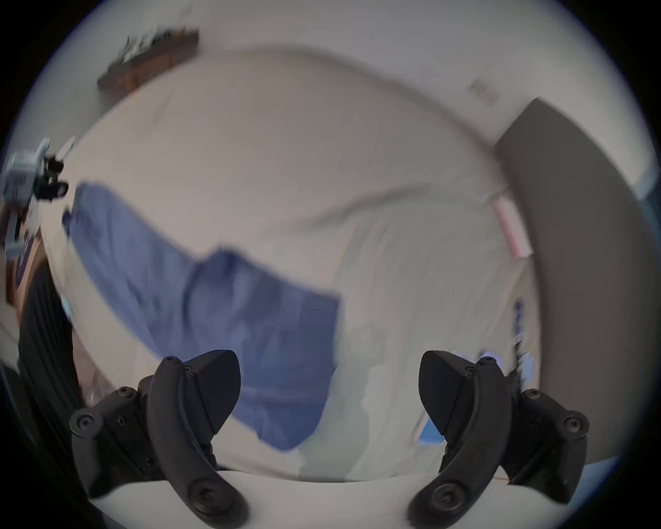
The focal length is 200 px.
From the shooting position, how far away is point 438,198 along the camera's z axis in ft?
1.29

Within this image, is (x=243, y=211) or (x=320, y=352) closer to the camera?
(x=320, y=352)

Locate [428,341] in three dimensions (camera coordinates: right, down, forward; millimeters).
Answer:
(151, 118, 262)

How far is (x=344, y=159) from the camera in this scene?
36.4 centimetres

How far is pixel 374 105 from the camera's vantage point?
0.53m

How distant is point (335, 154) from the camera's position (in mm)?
365

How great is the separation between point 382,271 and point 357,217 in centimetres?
9.7

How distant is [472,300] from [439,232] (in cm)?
15.0

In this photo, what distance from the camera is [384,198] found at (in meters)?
0.34

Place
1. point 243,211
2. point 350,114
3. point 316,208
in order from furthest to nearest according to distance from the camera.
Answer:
1. point 350,114
2. point 316,208
3. point 243,211

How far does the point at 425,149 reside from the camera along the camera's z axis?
0.48 meters

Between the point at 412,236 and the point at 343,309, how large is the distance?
18.6 centimetres

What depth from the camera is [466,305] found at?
0.993ft

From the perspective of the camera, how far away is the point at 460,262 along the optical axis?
1.105 ft

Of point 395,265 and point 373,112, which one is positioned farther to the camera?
point 373,112

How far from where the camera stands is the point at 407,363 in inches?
9.59

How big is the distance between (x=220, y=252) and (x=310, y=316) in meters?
0.15

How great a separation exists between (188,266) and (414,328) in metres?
0.34

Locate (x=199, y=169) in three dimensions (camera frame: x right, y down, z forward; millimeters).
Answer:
(-248, -179, 286)

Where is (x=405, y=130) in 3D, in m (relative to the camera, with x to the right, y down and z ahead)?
(0.239, -0.429, 0.497)

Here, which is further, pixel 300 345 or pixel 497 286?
pixel 497 286

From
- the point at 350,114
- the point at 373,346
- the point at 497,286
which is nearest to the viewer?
the point at 373,346

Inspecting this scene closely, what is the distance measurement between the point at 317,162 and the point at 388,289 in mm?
266
